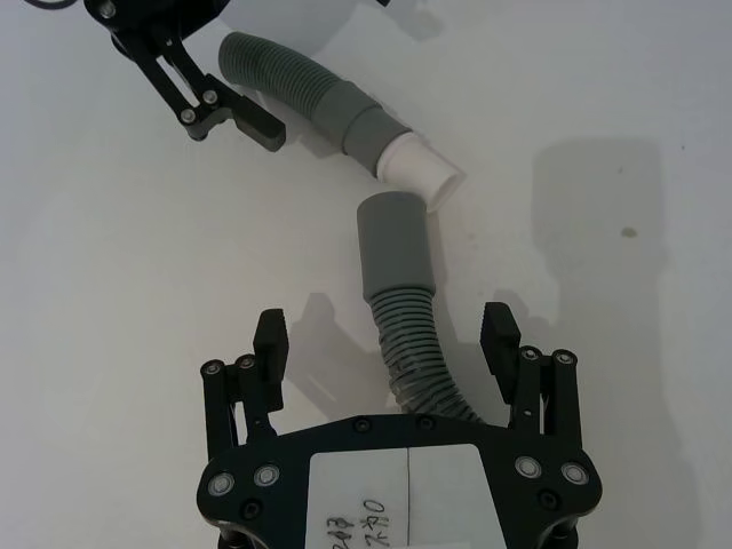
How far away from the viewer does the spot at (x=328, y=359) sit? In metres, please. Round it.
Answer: 0.17
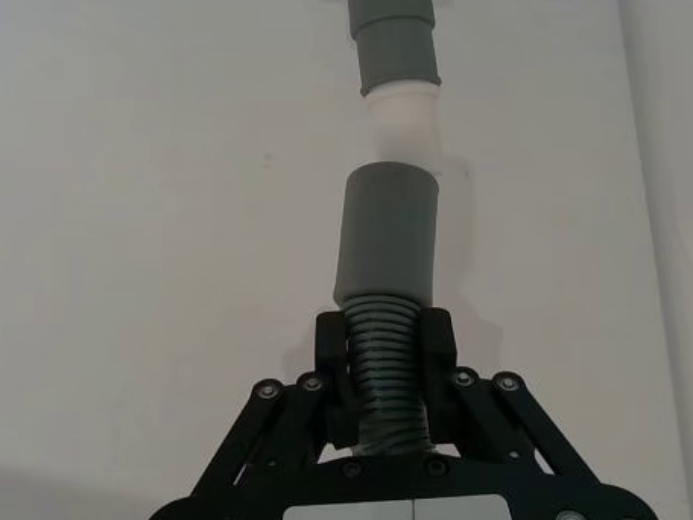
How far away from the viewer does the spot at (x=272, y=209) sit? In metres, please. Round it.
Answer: 0.23
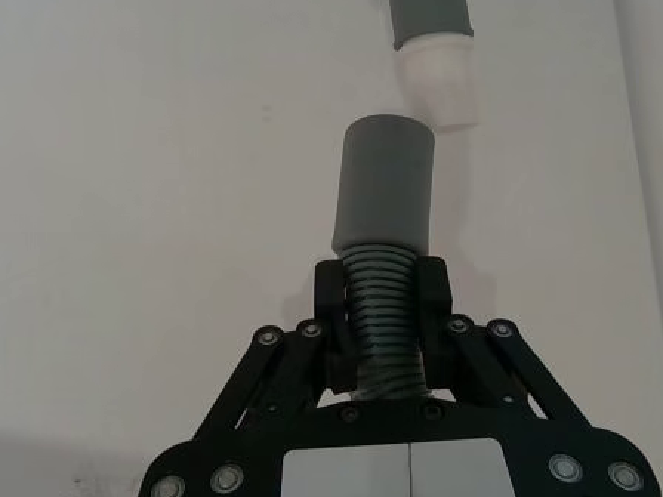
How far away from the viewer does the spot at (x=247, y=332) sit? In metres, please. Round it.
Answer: 0.22
